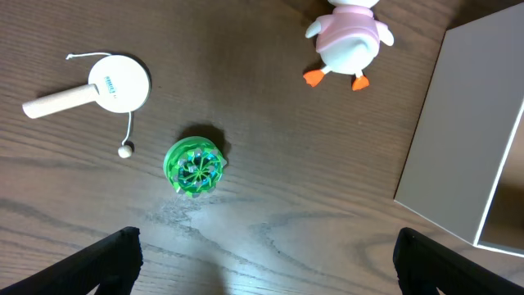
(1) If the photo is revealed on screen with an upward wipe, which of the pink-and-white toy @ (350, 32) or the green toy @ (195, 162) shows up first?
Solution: The green toy
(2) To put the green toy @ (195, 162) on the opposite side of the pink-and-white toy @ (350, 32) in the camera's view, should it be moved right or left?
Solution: Right
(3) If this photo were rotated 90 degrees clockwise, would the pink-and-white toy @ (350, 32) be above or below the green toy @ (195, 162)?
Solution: Below
